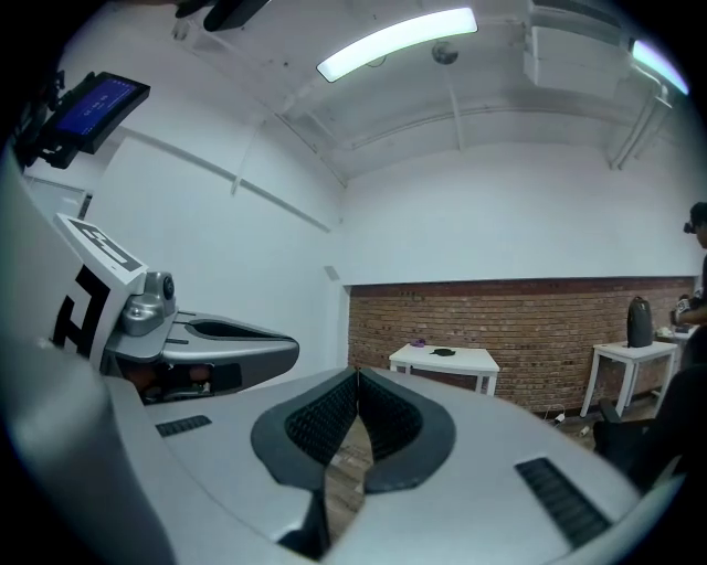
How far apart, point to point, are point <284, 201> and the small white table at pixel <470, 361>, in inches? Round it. 88 inches
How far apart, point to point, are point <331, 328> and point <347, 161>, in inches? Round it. 92 inches
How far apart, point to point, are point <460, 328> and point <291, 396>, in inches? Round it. 73 inches
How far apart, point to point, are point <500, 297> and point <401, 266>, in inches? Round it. 43 inches
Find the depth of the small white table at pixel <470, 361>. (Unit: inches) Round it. 43 inches
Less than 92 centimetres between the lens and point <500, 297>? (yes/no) no
